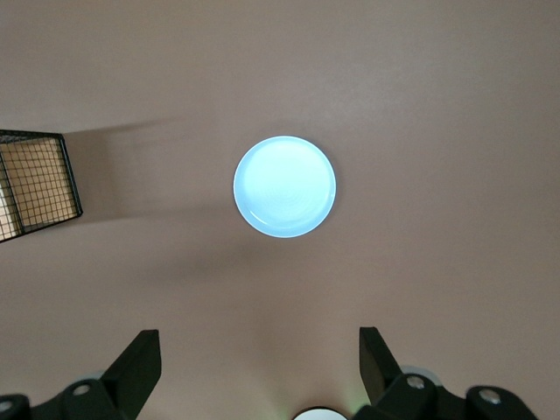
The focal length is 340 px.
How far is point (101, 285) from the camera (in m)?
0.683
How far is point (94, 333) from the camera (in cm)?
70.7
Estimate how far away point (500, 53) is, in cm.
56.1
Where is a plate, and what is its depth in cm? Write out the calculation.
Position in the image: (284, 185)
Endpoints: (233, 186), (336, 186)
Span in pixels = 336 - 233 = 103 px
Physical span: about 18.7 cm
Distance = focal length * physical span / span in pixels = 340 * 18.7 / 103 = 61.7 cm
